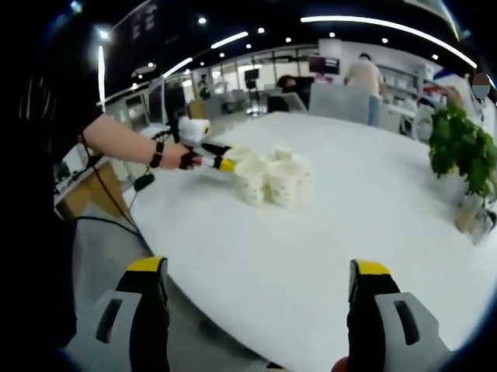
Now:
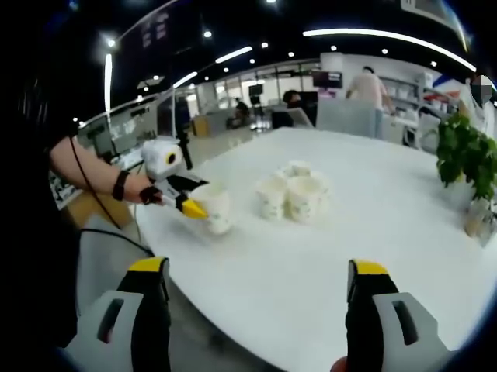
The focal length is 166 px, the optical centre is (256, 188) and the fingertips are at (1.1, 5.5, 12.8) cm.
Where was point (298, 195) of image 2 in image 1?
[277, 178]
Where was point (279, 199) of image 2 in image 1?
[259, 182]
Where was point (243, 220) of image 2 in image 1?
[224, 203]
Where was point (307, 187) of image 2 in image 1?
[287, 170]
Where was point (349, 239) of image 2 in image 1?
[332, 227]
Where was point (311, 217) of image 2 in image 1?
[292, 201]
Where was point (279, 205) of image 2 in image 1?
[259, 188]
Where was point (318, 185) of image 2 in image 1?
[298, 169]
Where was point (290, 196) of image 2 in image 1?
[270, 179]
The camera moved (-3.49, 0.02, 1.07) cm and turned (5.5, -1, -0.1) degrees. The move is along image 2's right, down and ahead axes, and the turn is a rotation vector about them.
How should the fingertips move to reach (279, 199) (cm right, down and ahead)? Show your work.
In image 1: (259, 182)
Lens distortion: small
With the camera's turn undone = (259, 182) rotated by (-5.5, 1, 0.1) degrees = (262, 198)
Disparity in x = 262 − 279 = -17 px
Pixels from centre = 262 − 256 = 6 px
Depth = (focal length × move right − pixels from centre × move ahead) ÷ disparity = (166 × (-3.49) − 6 × 1.07) ÷ (-17) = (-579.34 − 6.42) ÷ (-17) = -585.76 ÷ (-17) = 34.5 cm
Right of the camera ≈ 5.0 cm
Down from the camera ≈ 2.3 cm
From the fingertips = (right, down, depth) − fingertips = (5.0, 2.3, 34.5) − (1.1, 5.5, 12.8) = (3.9, -3.2, 21.7) cm
Between the fingers? no
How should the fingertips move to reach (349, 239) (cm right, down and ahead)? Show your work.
In image 1: (332, 227)
Lens distortion: too large to triangulate
Depth ≈ 28.7 cm
Right of the camera ≈ 18.8 cm
Down from the camera ≈ 10.4 cm
From the fingertips = (right, down, depth) − fingertips = (18.8, 10.4, 28.7) − (1.1, 5.5, 12.8) = (17.7, 4.9, 15.9) cm
Between the fingers? no
